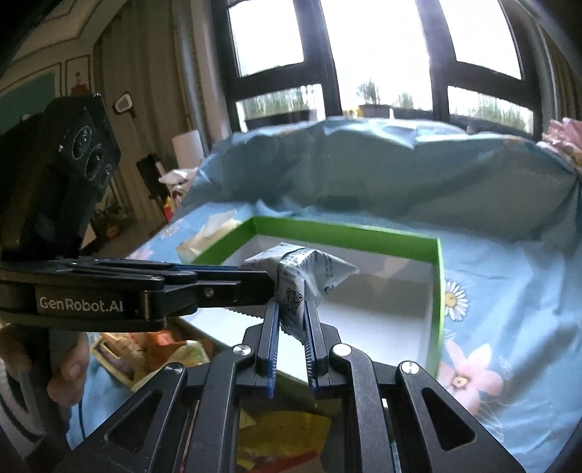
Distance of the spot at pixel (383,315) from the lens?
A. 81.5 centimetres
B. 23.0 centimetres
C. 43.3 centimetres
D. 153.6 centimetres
B
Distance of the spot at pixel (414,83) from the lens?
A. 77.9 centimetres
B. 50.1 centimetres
A
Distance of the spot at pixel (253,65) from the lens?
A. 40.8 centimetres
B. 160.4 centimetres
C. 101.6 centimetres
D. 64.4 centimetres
C
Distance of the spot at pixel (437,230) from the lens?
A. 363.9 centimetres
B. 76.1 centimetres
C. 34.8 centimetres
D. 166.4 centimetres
C
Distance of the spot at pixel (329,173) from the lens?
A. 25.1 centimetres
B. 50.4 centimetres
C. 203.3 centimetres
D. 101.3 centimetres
B
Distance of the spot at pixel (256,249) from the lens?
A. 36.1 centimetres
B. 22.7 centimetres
A
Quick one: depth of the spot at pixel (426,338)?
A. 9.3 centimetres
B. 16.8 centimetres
B
